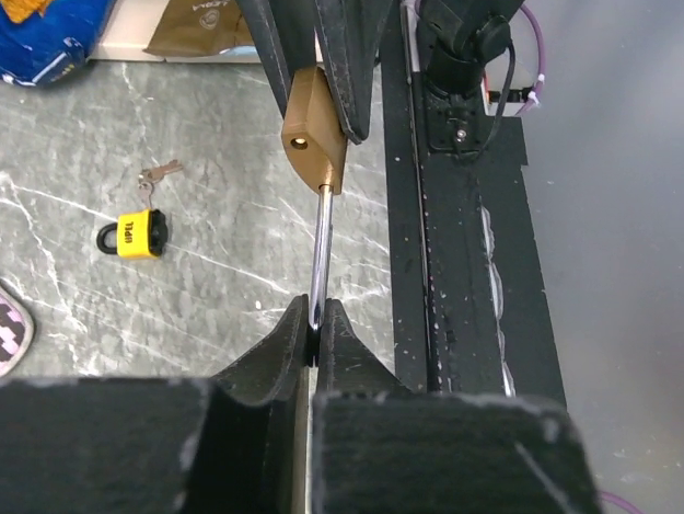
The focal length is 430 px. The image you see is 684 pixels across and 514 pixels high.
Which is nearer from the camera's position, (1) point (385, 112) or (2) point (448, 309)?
(2) point (448, 309)

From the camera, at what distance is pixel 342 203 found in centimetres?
46.7

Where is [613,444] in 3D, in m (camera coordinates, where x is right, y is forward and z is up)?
(0.247, 0.387, -0.170)

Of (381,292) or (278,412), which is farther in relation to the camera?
(381,292)

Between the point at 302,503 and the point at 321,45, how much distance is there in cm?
11.9

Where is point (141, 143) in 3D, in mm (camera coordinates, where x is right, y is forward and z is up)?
(-230, 488, 131)

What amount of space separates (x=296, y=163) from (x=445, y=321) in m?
0.332

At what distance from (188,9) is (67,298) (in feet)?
1.183

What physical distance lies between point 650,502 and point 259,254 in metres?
0.421

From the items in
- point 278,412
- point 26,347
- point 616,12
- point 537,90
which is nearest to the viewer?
point 278,412

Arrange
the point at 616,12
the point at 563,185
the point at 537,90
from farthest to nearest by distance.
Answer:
the point at 616,12 → the point at 537,90 → the point at 563,185

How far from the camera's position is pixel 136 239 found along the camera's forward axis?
418mm

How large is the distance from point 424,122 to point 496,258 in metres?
0.180

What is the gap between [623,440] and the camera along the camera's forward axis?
1.275ft

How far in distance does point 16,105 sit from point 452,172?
51.8 cm

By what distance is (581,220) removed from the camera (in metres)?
0.464

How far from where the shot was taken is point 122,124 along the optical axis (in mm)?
496

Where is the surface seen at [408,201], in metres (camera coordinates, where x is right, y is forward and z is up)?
(0.074, 0.474, 0.062)

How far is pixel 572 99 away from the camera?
521mm

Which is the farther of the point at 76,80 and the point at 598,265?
the point at 76,80

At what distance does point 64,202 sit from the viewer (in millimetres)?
460

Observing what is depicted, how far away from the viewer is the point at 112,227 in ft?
1.434

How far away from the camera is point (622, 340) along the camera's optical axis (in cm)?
42.0
